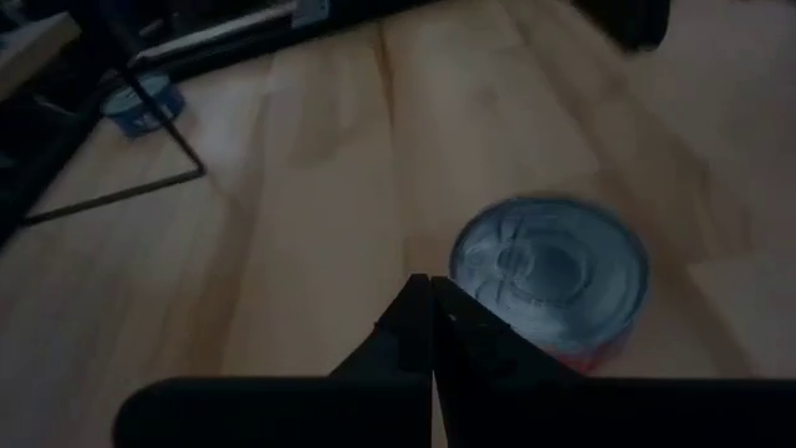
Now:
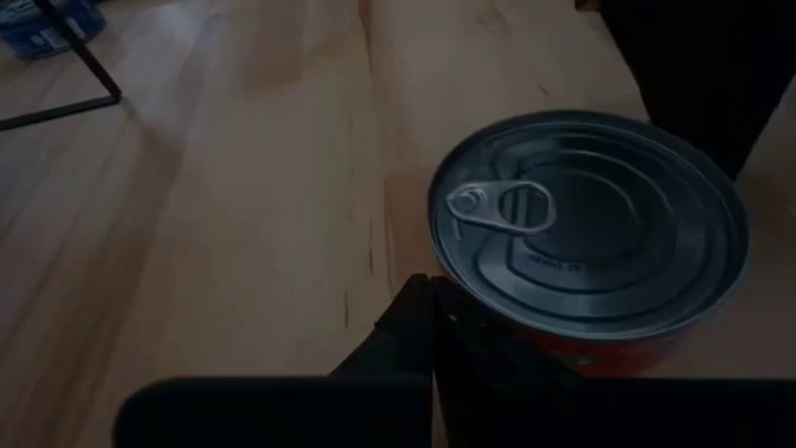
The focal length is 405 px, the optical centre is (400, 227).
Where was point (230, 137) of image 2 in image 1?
[290, 203]
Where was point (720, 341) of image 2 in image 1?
[624, 352]
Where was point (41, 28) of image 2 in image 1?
[142, 113]
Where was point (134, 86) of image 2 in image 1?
[215, 159]
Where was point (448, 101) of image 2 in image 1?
[451, 172]
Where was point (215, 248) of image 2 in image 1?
[286, 290]
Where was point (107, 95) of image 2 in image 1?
[196, 168]
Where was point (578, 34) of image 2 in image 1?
[555, 110]
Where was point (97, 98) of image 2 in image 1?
[189, 172]
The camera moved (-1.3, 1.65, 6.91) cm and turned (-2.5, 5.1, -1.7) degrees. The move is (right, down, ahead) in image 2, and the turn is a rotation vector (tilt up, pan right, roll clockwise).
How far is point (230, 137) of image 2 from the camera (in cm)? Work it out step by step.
Match in image 1: (290, 203)
Lens distortion: small
Without the rotation = (290, 203) rotated by (2.5, -5.1, 1.7) degrees = (251, 180)
Parallax in y = 180 - 137 = 43 px
Pixels from centre = 180 - 227 = -47 px
Depth = (focal length × move down - pixels from centre × move ahead) / parallax = (405 × 1.65 - (-47) × 6.91) / 43 = (668.25 - (-324.77)) / 43 = 993.02 / 43 = 23.1 cm
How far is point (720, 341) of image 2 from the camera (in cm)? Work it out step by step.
Match in image 1: (624, 352)
Lens distortion: small
Without the rotation = (624, 352) rotated by (2.5, -5.1, 1.7) degrees = (573, 334)
Parallax in x = 573 - 720 = -147 px
Pixels from centre = 573 - 400 = 173 px
Depth = (focal length × move right - pixels from centre × move ahead) / parallax = (405 × (-1.3) - 173 × 6.91) / (-147) = (-526.5 - 1195.43) / (-147) = -1721.93 / (-147) = 11.7 cm
